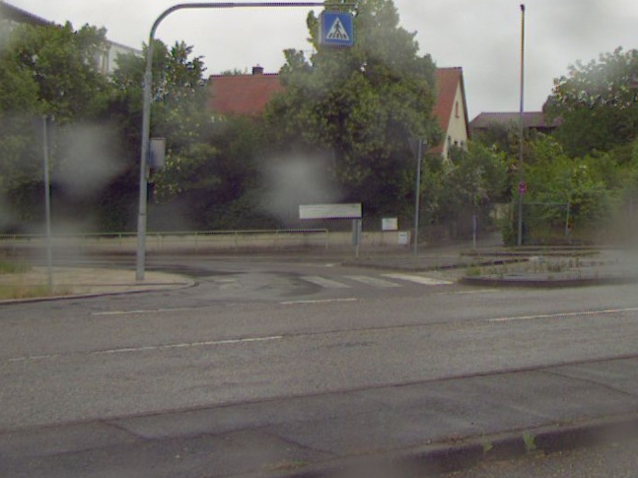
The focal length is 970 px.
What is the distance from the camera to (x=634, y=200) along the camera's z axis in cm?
4546

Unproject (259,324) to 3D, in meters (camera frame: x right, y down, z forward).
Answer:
(-0.67, 0.91, 10.85)

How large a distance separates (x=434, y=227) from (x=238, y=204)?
9.77 meters

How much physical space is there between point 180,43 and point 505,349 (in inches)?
2351

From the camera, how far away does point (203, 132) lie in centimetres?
4805

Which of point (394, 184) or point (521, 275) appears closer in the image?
point (521, 275)

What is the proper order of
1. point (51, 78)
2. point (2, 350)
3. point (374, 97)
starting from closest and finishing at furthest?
1. point (2, 350)
2. point (374, 97)
3. point (51, 78)

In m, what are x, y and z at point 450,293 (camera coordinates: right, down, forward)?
(1.93, 0.76, 14.58)

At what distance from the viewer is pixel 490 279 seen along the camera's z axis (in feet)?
56.4

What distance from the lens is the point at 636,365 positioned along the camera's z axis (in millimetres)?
7658

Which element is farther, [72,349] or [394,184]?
[394,184]

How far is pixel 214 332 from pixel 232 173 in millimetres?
38608

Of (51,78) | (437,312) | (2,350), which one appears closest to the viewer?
(2,350)

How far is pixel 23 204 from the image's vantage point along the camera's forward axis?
5037 centimetres

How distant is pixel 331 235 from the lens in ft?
150

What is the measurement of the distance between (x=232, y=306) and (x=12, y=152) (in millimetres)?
16560

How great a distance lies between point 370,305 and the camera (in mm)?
12748

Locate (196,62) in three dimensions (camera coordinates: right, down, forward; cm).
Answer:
(-883, -1221, 6895)

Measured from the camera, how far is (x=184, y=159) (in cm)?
4729

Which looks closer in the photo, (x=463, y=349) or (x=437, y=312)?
(x=463, y=349)

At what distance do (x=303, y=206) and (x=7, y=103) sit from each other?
2081 cm

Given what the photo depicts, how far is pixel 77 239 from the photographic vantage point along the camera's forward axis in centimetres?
4953

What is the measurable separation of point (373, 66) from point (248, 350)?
35.5 m
